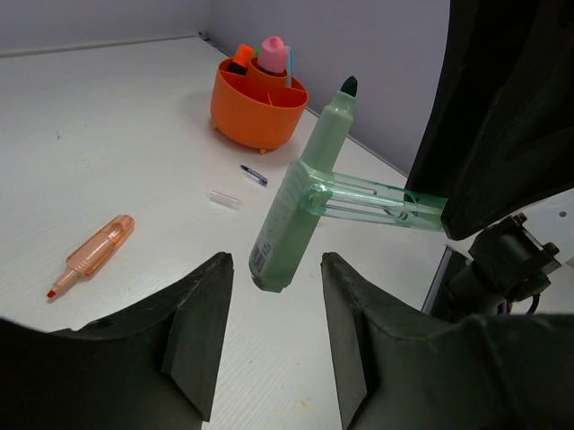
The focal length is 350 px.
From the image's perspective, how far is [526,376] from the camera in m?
0.032

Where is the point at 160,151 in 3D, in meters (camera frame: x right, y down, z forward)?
(-0.185, -0.097, 0.498)

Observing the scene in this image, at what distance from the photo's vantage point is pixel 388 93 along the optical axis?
713 mm

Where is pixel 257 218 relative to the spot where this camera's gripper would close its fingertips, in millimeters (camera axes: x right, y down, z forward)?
(-37, -19, 328)

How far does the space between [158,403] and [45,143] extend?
1.572 ft

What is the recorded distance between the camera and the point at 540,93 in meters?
0.112

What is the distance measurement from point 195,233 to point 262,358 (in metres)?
0.168

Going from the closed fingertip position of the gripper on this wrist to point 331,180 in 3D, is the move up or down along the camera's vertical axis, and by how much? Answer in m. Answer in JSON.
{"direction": "up", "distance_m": 0.030}

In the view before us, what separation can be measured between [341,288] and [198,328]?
4.3 cm

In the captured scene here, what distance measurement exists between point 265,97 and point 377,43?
299mm

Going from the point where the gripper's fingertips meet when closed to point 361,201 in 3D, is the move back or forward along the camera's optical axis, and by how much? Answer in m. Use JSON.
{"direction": "back", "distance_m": 0.026}

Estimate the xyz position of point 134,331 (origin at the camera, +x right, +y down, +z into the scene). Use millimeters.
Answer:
(-29, 20, 64)

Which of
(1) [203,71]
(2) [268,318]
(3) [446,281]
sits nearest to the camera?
(2) [268,318]

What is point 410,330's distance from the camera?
0.067 meters

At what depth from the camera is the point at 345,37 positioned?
70.8cm

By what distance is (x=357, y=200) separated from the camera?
12.2 cm

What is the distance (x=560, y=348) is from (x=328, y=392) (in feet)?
1.156

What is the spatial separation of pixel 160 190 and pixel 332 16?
517mm

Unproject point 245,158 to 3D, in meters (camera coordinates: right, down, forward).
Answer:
(-0.071, -0.099, 0.560)

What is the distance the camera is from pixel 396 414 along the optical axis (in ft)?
0.211

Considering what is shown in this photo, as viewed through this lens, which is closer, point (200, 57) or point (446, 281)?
point (446, 281)

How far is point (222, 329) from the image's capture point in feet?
0.429

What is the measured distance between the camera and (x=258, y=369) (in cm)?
33.8

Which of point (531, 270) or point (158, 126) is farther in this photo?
point (158, 126)

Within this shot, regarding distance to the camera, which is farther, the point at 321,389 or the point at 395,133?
the point at 395,133

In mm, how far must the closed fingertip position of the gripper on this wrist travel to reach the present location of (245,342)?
232

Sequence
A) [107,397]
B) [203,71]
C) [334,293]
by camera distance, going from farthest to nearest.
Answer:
[203,71]
[334,293]
[107,397]
